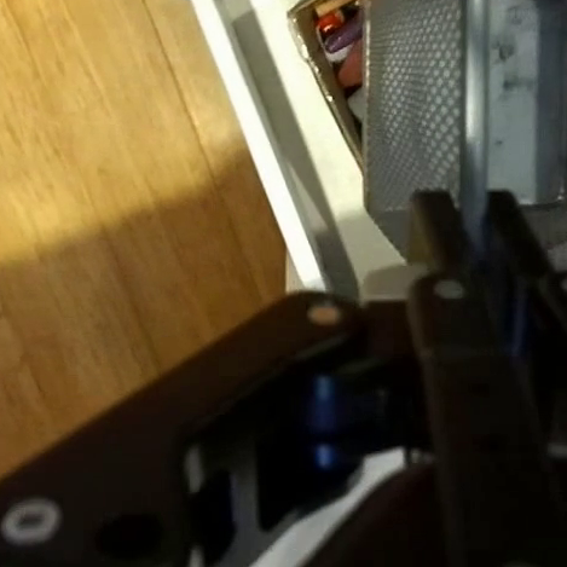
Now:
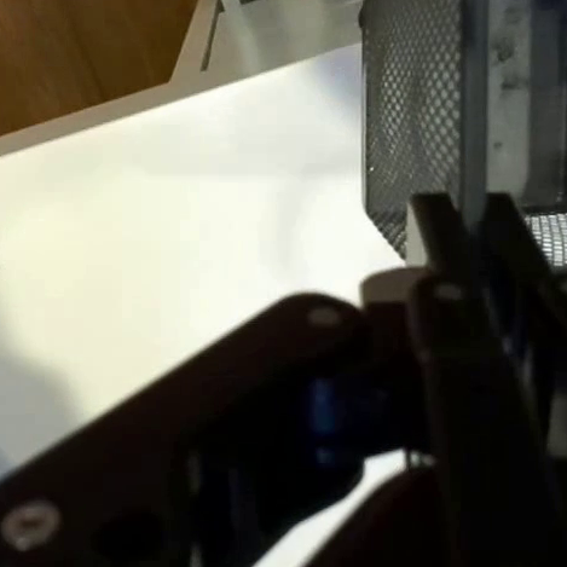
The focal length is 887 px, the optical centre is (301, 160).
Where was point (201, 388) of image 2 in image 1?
on the gripper
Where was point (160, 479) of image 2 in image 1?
on the gripper
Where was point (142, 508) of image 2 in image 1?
on the gripper
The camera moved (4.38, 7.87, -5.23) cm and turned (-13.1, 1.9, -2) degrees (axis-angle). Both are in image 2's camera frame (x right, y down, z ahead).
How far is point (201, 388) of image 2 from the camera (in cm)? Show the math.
Same point in image 1: it moves with the camera, so can't triangulate
Estimated depth: about 10.5 cm
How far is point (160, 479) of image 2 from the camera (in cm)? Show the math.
Same point in image 1: it moves with the camera, so can't triangulate
Estimated depth: about 9.1 cm
